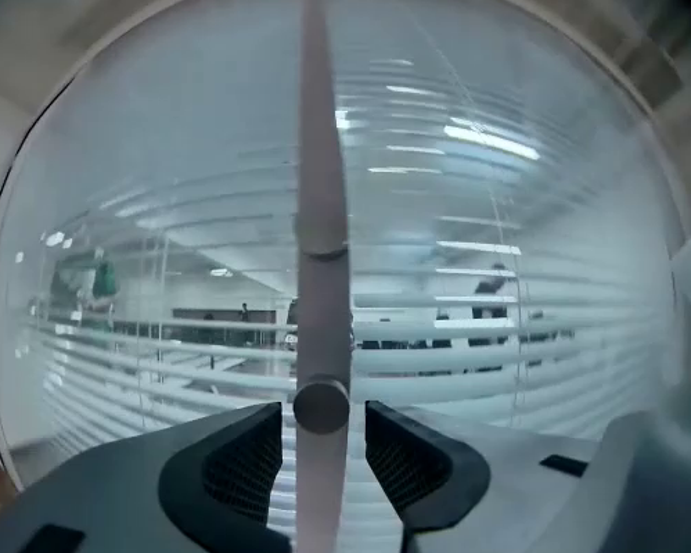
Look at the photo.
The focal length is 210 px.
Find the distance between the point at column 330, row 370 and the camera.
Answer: Around 0.101 m.
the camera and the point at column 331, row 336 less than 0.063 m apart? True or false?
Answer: False.
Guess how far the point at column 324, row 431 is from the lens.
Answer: Around 0.081 m.
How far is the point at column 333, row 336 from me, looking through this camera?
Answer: Around 0.105 m.
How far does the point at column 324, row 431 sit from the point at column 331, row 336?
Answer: Around 0.047 m.
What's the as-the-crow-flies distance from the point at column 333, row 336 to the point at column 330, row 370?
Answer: Around 0.018 m.
